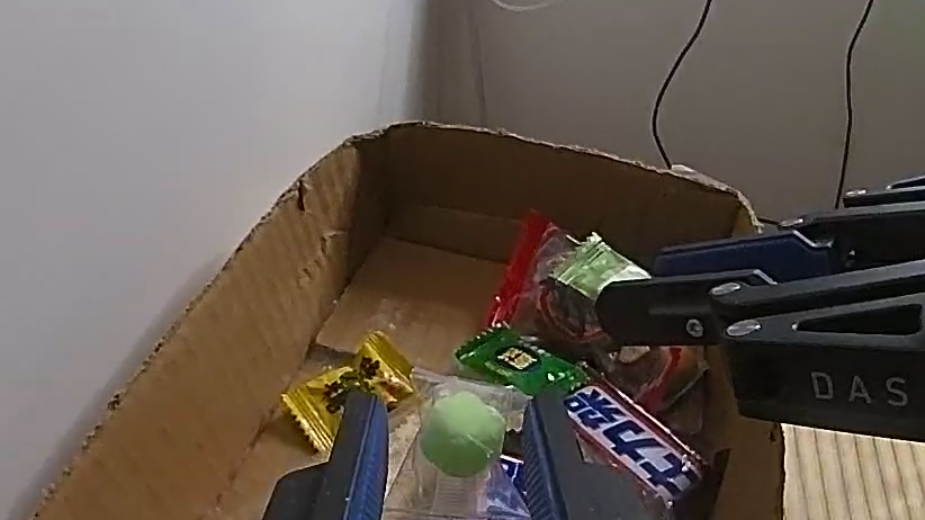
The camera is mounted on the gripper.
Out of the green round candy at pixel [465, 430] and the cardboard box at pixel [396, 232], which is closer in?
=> the green round candy
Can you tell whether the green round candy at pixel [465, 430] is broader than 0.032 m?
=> no
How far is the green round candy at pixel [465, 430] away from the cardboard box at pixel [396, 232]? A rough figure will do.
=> 21 cm
